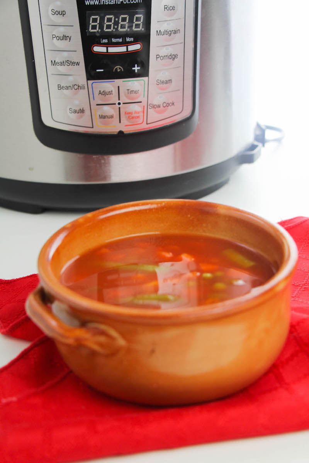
### The display screen seen at (x=116, y=22) and the soup broth seen at (x=166, y=271): distance? Measure in cm.
Looks like 23 cm.

### In the actual world, the surface at (x=124, y=143) is how far from the bowl handle seen at (x=70, y=333)? Measure in cm.
Roughly 29 cm in a straight line.

### farther from camera: the bowl handle than the soup broth?
No.

### camera to the glazed terracotta bowl seen at (x=171, y=333) distance pls
Measure in cm.
42 cm from the camera.

### What's the range from the camera to the display screen? Measure in cm.
63 cm or so.

### What is the depth value of the bowl rim? Measure in cm.
The depth is 41 cm.

### The surface at (x=25, y=89) is how far from the glazed terracotta bowl seen at (x=171, y=333)? Measure in cm.
About 33 cm.

### How far back from the lens is the surface at (x=124, y=143)? Measure in cm.
69 cm, roughly.

